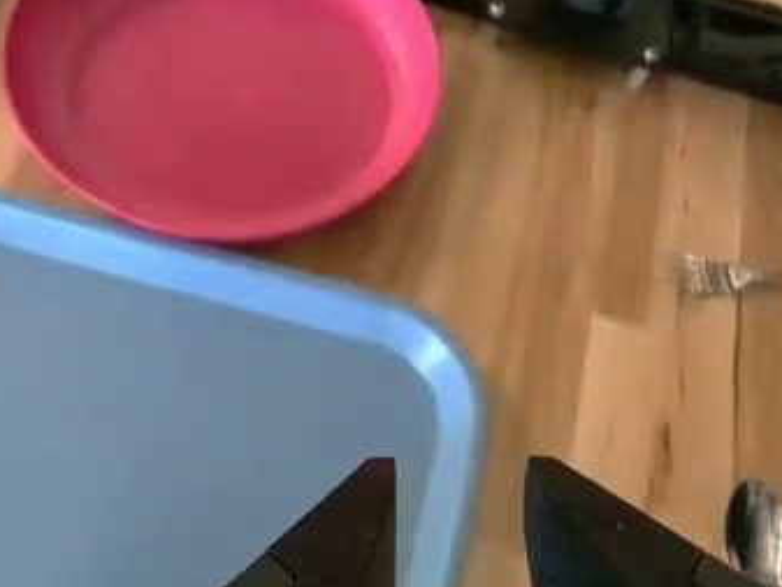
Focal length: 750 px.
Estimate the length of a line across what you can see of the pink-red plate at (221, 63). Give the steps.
Physical span ~ 24.3 cm
Edges: (8, 90), (437, 90)
Span in the image = 437 - 8 = 429 px
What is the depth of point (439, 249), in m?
0.450
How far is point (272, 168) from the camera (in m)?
0.449
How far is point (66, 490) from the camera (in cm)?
36.3
